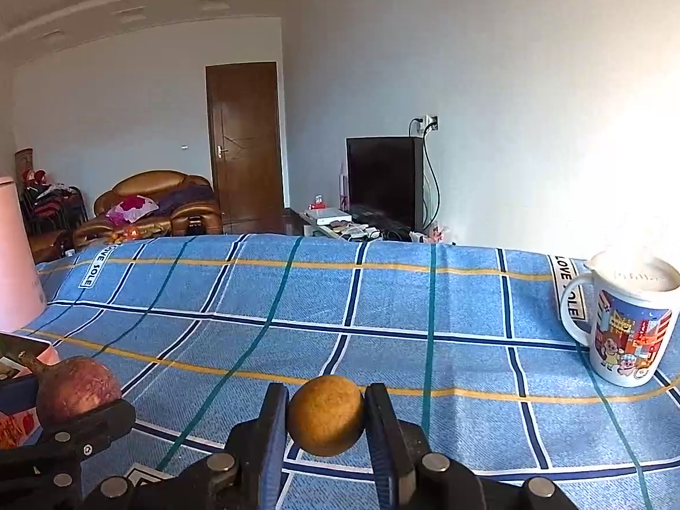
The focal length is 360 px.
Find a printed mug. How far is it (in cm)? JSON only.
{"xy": [623, 324], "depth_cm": 20.5}
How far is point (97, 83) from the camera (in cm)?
300.2
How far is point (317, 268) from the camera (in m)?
0.383
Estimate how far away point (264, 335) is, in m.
0.333
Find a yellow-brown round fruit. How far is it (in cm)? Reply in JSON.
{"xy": [326, 408], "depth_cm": 10.4}
